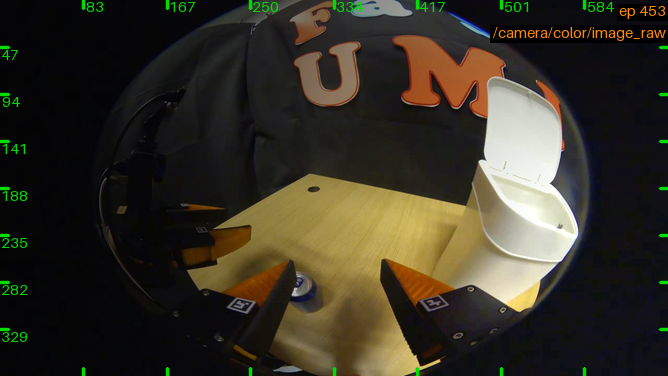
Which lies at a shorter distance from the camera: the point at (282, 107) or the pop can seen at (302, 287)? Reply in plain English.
The pop can seen at (302, 287) is closer.
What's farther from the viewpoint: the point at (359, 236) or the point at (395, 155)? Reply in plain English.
The point at (395, 155) lies farther out.
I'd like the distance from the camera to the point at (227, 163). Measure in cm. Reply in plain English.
68 centimeters or so.
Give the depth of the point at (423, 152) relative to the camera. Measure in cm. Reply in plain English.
Roughly 48 centimeters from the viewpoint.
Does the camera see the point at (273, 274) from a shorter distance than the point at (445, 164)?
yes
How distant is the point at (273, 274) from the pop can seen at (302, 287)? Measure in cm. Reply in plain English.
~13 centimeters
